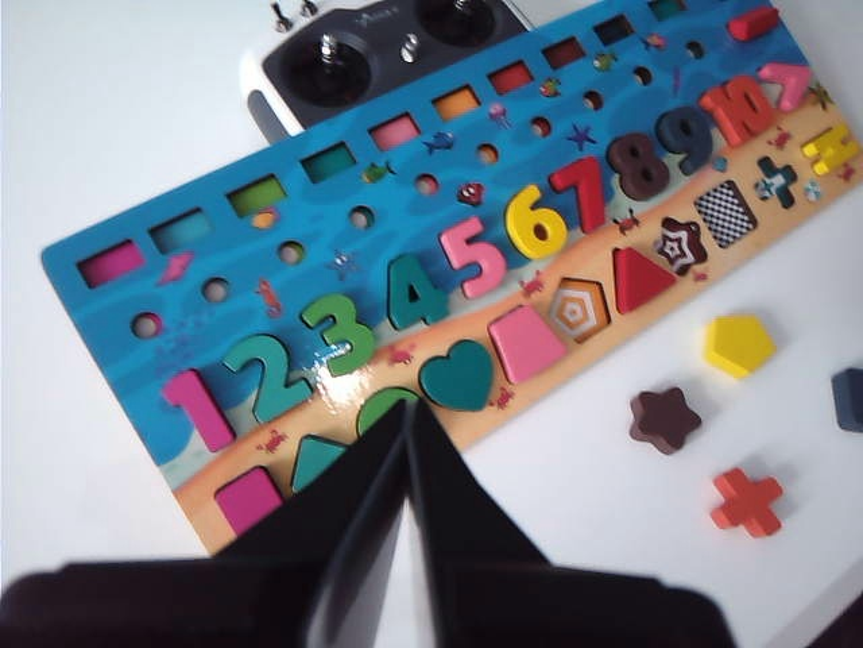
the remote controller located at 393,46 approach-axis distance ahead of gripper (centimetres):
26.9
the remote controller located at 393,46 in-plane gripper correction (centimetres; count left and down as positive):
[3.4, -6.5]
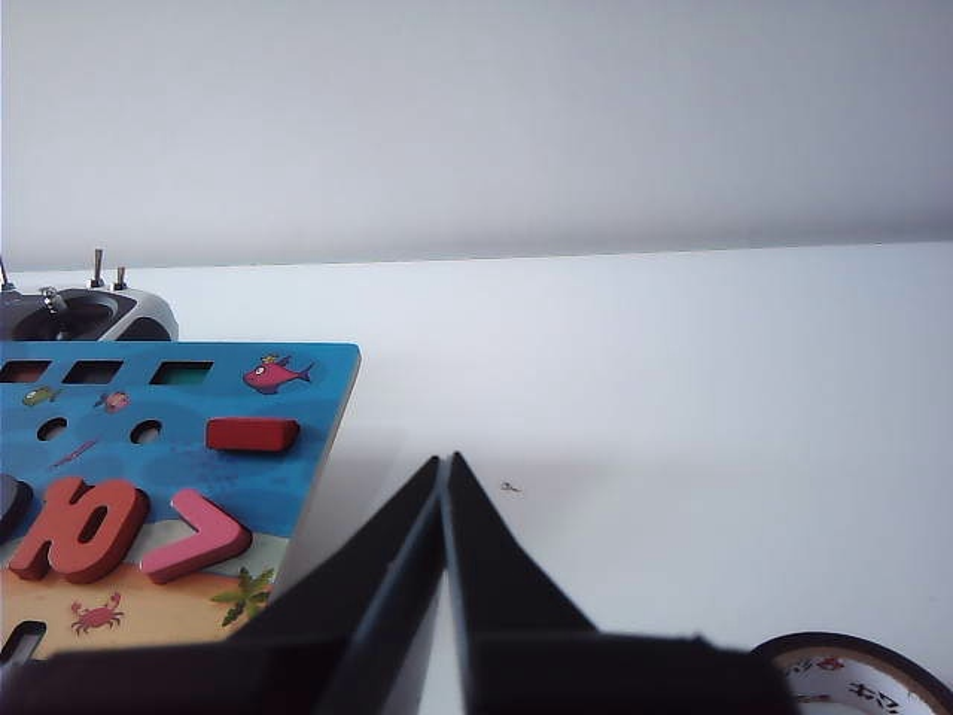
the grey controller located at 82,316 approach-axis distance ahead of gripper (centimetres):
24.8
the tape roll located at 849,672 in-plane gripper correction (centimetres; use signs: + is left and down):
[-11.1, 8.2]
